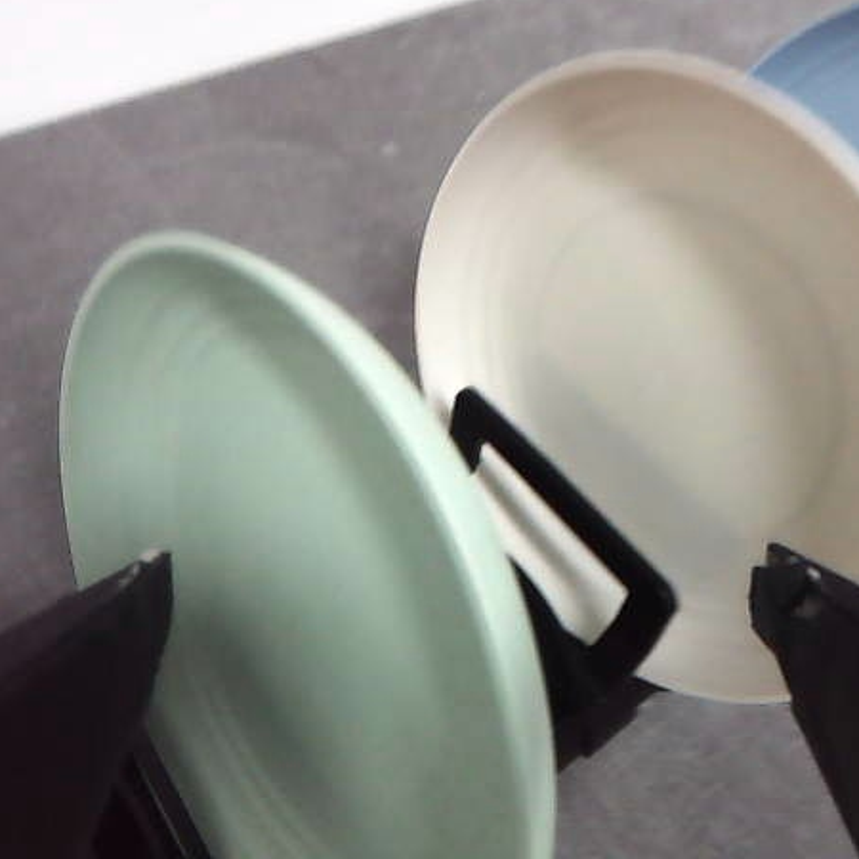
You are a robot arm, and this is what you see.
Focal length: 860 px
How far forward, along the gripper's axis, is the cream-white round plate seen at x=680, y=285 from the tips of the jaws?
The cream-white round plate seen at x=680, y=285 is 151 mm ahead.

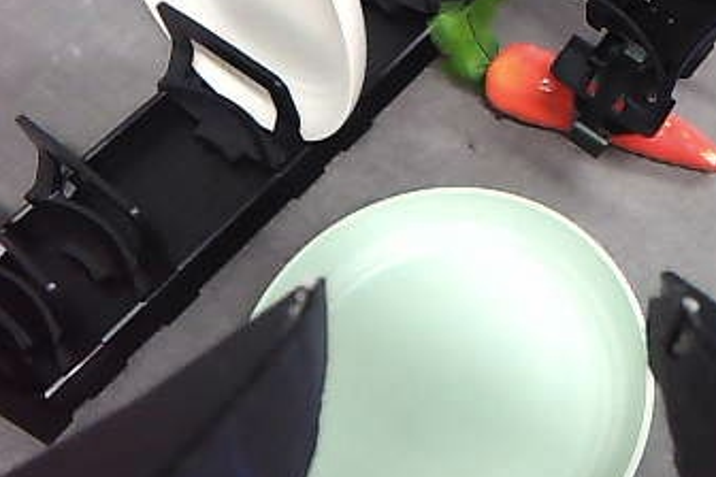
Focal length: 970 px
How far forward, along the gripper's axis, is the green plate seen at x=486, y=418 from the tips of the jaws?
The green plate seen at x=486, y=418 is 265 mm ahead.

